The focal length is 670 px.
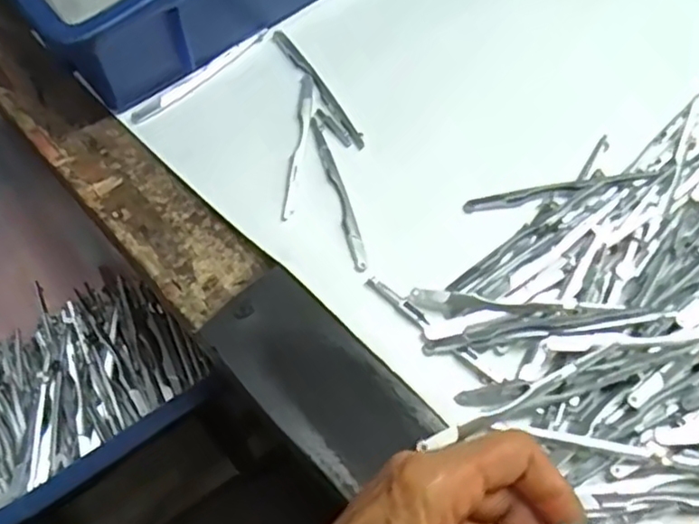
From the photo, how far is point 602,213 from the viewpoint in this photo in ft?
1.171

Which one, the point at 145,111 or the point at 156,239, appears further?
the point at 145,111

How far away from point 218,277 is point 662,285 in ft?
0.731

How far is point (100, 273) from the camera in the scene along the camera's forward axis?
1.830 feet

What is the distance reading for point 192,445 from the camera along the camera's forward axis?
1.379 ft

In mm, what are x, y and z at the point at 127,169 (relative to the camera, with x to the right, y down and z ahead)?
(-126, -53, 383)

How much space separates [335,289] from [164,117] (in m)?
0.158

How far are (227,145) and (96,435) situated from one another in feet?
0.709

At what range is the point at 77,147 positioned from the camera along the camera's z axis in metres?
0.388

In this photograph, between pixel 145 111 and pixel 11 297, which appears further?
pixel 11 297

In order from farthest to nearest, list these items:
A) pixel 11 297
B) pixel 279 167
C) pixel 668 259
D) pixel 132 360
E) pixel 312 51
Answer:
1. pixel 11 297
2. pixel 132 360
3. pixel 312 51
4. pixel 279 167
5. pixel 668 259

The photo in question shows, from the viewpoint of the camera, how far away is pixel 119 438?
41.5 cm

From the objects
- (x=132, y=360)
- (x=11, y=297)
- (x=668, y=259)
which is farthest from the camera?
(x=11, y=297)

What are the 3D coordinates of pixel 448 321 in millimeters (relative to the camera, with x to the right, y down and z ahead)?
(49, 29, 333)

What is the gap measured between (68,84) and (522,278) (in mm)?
293

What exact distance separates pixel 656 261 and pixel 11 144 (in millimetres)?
472

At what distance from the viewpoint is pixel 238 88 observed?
16.15 inches

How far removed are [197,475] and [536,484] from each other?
0.813ft

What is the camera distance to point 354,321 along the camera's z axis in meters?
0.328

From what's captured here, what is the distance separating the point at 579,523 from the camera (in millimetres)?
240

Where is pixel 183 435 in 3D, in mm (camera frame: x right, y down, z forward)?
(-104, 108, 419)

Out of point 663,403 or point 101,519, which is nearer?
point 663,403

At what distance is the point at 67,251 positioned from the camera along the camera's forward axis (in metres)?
0.570
